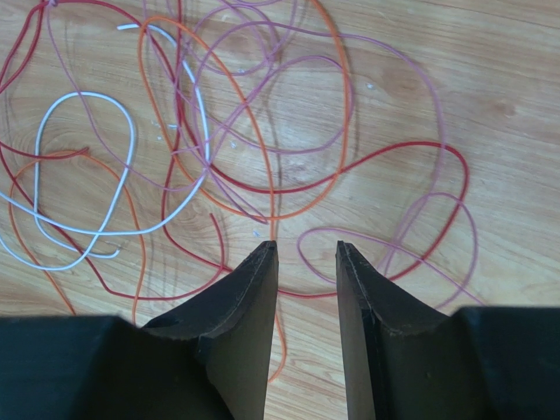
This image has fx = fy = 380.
> checking depth order, the surface at (84, 245) or the surface at (380, 37) nearer the camera?
the surface at (380, 37)
> checking depth order, the surface at (4, 151) or the surface at (413, 148) nearer the camera?
the surface at (413, 148)
> checking depth order, the surface at (324, 128) or the surface at (81, 304) nearer the camera?
the surface at (324, 128)
> Estimate the distance from the camera to the surface at (149, 231). Roughly is fine.
approx. 0.26m
> I need the actual distance from the surface at (380, 37) to the surface at (4, 151), not the on-screen one. Roughly is fine.
approx. 0.27m
> Using depth, how far is the surface at (413, 148) from the surface at (149, 231)? Roughly is fine.
approx. 0.18m
